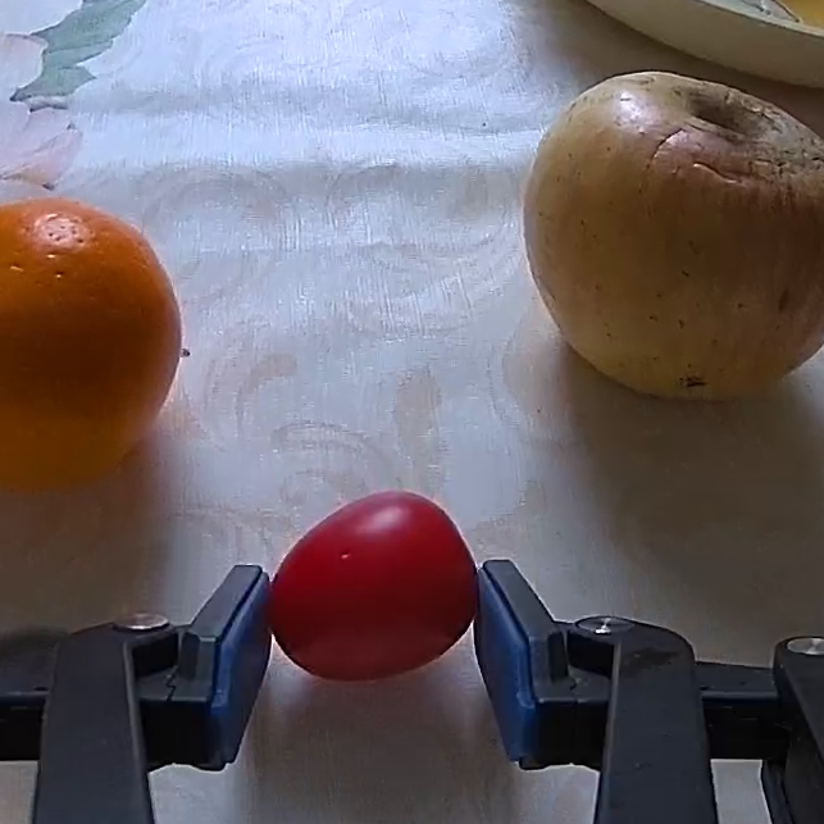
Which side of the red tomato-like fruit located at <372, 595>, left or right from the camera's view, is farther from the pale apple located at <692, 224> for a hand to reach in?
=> left
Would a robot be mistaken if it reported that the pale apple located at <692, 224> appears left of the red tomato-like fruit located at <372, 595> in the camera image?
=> yes
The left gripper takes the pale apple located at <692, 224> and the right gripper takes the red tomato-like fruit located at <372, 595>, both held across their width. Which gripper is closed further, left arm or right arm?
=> right arm
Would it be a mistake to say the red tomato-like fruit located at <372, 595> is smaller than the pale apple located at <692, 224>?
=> no
